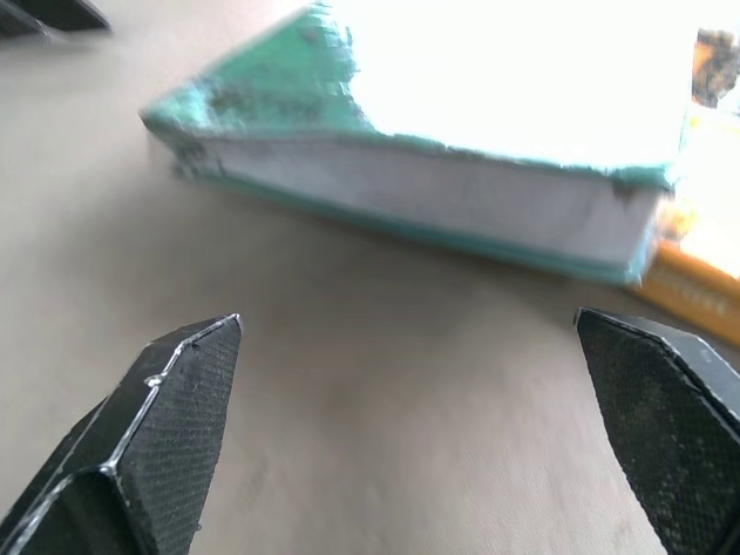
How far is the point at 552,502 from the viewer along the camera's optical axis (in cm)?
11.9

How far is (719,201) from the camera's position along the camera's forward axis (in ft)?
0.53

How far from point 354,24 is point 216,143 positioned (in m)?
0.09

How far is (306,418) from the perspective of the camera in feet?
0.44

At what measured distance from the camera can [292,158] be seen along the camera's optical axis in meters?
0.15

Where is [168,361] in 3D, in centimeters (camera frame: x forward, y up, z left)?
(6.9, -1.3, 3.1)

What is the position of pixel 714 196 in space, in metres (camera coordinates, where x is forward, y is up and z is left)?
(0.163, 0.029, -0.122)

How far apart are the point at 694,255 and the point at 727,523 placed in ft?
0.35

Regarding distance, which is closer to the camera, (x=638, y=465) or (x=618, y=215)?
(x=638, y=465)

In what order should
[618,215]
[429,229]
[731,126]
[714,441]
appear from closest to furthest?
[714,441], [618,215], [429,229], [731,126]

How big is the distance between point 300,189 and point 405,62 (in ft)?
0.19

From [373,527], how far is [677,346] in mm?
84

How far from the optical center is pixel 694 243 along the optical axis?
145mm

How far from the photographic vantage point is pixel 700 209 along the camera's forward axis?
158 millimetres

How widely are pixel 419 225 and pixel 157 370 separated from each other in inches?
3.89

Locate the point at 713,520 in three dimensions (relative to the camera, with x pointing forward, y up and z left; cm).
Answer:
(6.1, -3.2, -4.5)

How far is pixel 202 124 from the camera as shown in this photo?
0.15 meters

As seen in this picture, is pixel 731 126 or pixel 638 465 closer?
pixel 638 465

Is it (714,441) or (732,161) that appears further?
(732,161)

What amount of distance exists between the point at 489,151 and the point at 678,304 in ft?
0.29

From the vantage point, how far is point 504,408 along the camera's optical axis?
0.14 meters

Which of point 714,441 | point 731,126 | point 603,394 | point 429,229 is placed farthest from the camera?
point 731,126

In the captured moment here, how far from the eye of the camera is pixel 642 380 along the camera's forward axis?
0.251 feet
